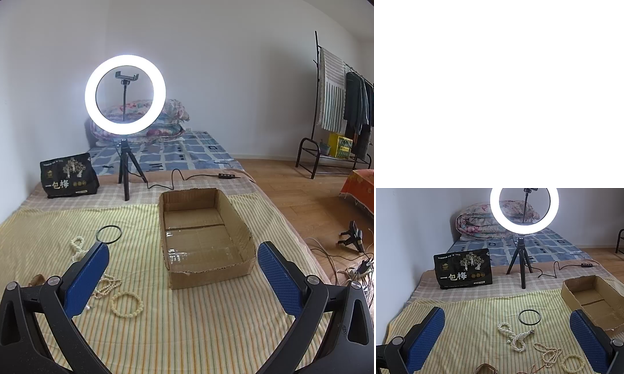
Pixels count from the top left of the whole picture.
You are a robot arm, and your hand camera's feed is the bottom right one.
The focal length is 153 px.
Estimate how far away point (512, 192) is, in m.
1.632
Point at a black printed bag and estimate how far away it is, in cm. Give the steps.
Pixel: (463, 268)
Opposite edges: (460, 251), (465, 287)
Span in the image = √((465 - 460)² + (287 - 251)²) = 36 px
Real span ≈ 14.9 cm
Depth = focal length × real span / span in the image = 153 × 14.9 / 36 = 63.3 cm
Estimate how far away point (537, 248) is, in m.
1.099
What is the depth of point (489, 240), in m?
1.293
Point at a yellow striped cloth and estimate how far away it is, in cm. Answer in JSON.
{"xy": [461, 347], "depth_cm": 35.1}
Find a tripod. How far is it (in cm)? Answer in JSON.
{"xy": [521, 252], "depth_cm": 61.8}
